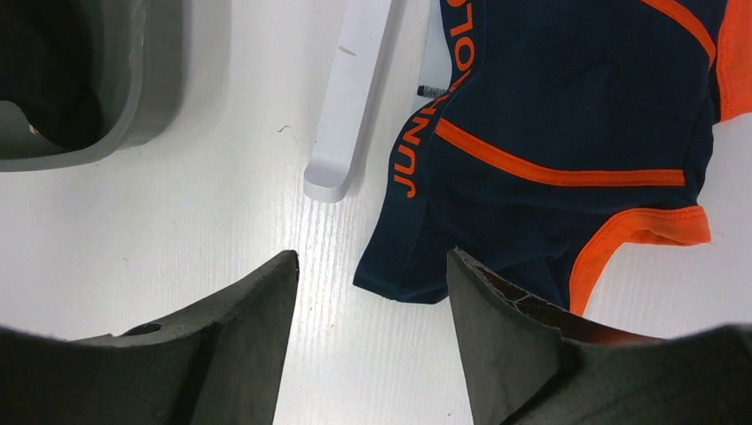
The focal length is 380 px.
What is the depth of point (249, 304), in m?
0.09
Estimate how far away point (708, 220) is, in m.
0.24
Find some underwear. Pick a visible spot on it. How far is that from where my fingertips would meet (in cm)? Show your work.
Where the fingertips would meet: at (370, 257), depth: about 15.0 cm
Underwear: at (549, 159), depth: about 22.3 cm
Forward = object depth - fingertip depth = 22.3 - 15.0 = 7.3 cm
Right of the fingertips: about 10.4 cm
Down from the fingertips: about -4.8 cm
Distance = sqrt(forward^2 + right^2 + down^2) = sqrt(7.3^2 + 10.4^2 + (-4.8)^2) = 13.6 cm
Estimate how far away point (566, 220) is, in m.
0.23
